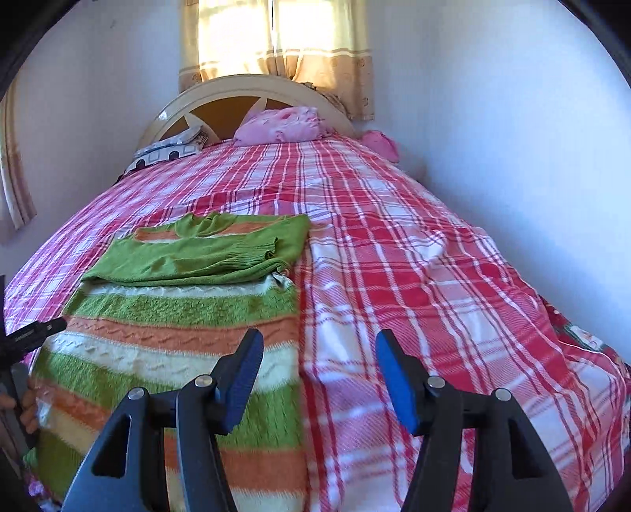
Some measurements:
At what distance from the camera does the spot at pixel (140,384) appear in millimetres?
174 mm.
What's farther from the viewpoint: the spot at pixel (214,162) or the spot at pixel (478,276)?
The spot at pixel (214,162).
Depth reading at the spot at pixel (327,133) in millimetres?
1360 mm.
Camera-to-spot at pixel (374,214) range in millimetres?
444 mm.
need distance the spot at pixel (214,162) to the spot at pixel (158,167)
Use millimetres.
543 mm.
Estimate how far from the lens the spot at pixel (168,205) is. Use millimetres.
578 mm.
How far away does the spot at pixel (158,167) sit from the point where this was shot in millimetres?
1143 mm.
